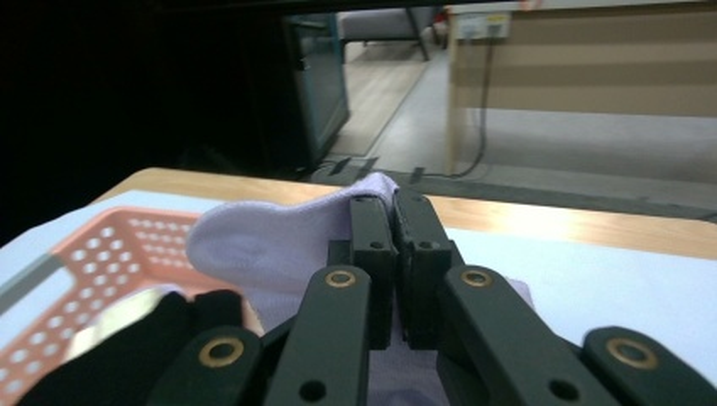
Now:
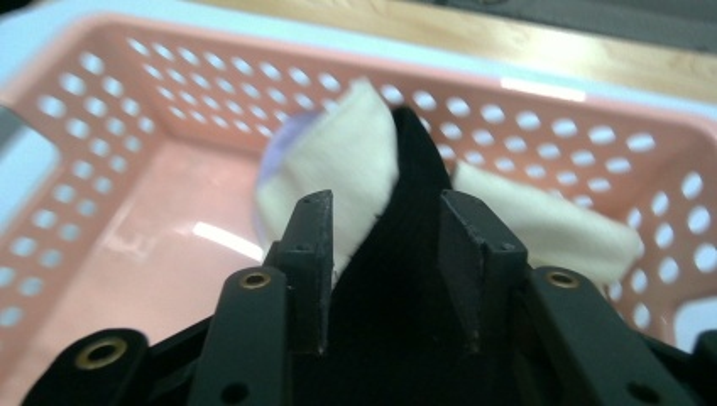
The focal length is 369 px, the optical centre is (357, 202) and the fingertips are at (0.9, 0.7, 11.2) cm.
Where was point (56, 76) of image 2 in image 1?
[85, 239]
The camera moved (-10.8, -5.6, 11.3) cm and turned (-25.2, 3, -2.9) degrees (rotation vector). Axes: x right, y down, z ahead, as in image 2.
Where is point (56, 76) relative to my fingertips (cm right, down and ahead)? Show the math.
Match in image 1: (85, 239)
Lens distortion: small
Without the rotation = (85, 239) rotated by (25.2, -3, 2.9) degrees = (37, 53)
Parallax in y = 53 - 76 = -23 px
Pixels from centre = 53 - 202 = -149 px
Depth = (focal length * move down - pixels from centre * move ahead) / parallax = (369 * (-5.6) - (-149) * 11.3) / (-23) = (-2066.4 - (-1683.7)) / (-23) = -382.7 / (-23) = 16.6 cm
Right of the camera: about -13.7 cm
Down from the camera: about -5.8 cm
From the fingertips = (right, down, depth) - fingertips = (-13.7, -5.8, 16.6) - (0.9, 0.7, 11.2) = (-14.6, -6.5, 5.4) cm
Between the fingers? no
